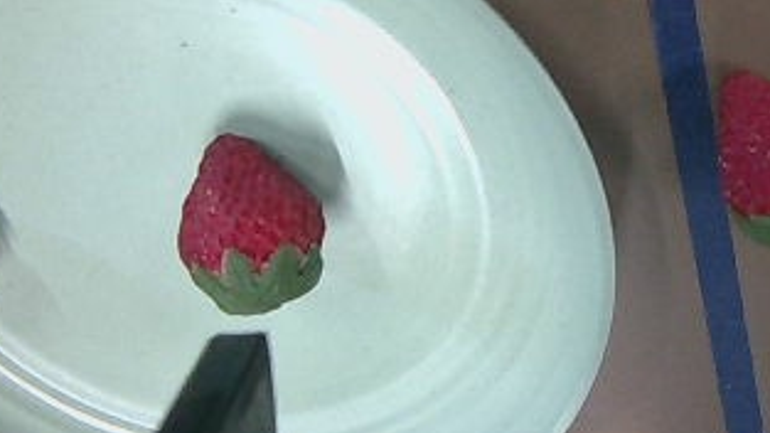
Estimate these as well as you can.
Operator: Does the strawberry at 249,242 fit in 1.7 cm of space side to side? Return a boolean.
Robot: false
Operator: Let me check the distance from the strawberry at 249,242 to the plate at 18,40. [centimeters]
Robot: My estimate is 6.8 cm.
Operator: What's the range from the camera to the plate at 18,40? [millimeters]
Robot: Maybe 249 mm.
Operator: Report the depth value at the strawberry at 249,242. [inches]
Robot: Depth: 9.5 in.
